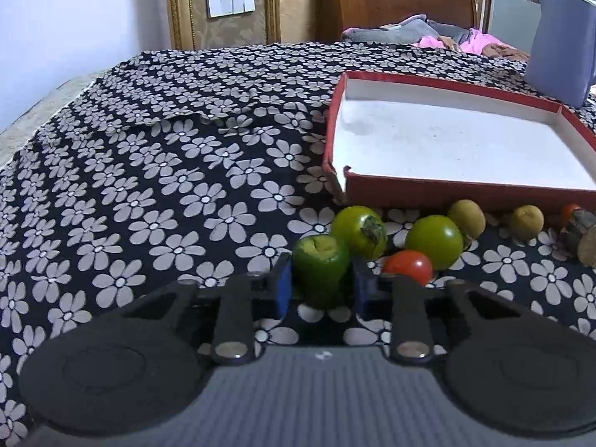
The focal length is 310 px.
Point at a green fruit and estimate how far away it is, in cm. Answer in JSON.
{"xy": [320, 266], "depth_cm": 14.1}
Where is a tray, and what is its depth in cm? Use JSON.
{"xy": [491, 196], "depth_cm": 19.4}
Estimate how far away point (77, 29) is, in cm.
56.6
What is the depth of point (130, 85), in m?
0.440
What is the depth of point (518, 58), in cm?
158.0
